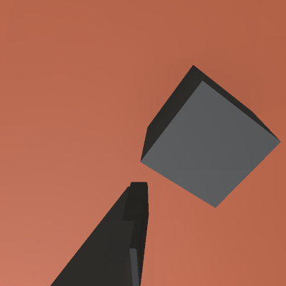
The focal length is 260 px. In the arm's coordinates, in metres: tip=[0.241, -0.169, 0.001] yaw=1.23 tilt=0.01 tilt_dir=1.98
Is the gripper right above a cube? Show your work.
Cube: pixel (205, 139)
Going straight down, the gripper lands at: (219, 149)
Offset right in the picture ≈ -0.009 m
Offset up in the picture ≈ 0.006 m
Picture right, in the arm's axes = (cos(yaw), sin(yaw)) = (cos(1.23), sin(1.23)) = (0.334, 0.942)
Picture up, in the arm's axes = (-sin(yaw), cos(yaw)) = (-0.942, 0.334)
Move = offset right · picture right + offset up · picture up = -0.009 · (0.334, 0.942) + 0.006 · (-0.942, 0.334) = (-0.009, -0.006) m
New position = tip + move = (0.241, -0.169) + (-0.009, -0.006) = (0.232, -0.175) m
Length of the move = √((-0.009)² + (-0.006)²) = 0.011 m
Lined up (within 0.02 m)? 0.011 < 0.02, so yes
